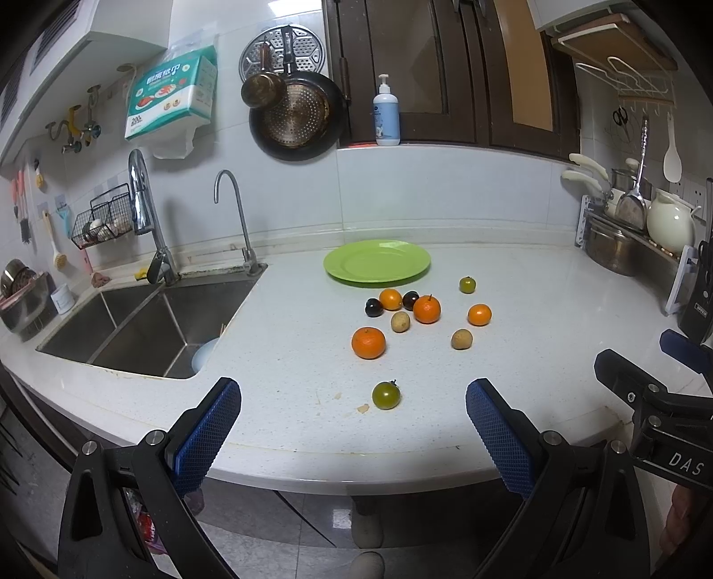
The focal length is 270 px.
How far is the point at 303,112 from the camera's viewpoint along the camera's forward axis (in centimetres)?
48.9

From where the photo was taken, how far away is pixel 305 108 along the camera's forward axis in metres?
0.48

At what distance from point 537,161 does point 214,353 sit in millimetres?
855

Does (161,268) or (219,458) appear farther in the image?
(161,268)

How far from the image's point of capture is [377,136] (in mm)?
570

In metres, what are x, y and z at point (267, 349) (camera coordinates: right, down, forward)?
(-0.122, 0.067, 0.369)

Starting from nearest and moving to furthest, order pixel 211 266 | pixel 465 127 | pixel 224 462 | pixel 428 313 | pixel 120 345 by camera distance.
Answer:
pixel 224 462 < pixel 428 313 < pixel 120 345 < pixel 465 127 < pixel 211 266

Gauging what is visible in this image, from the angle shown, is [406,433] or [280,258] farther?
[280,258]

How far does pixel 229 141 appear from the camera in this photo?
1.819ft

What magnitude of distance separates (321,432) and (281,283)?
357 mm

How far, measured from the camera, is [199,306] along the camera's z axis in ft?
2.13

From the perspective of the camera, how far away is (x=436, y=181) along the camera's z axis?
60.5 cm

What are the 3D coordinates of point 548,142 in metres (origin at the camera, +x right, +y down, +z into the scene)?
(0.579, -0.475, 0.561)

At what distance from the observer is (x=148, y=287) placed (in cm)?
65.2

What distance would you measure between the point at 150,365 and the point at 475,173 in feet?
3.20

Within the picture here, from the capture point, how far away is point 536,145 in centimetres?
57.3

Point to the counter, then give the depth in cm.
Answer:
[535, 276], 48.8 cm

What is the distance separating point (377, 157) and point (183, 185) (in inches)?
20.93

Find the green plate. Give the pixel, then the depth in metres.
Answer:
[377, 261], 0.584 metres
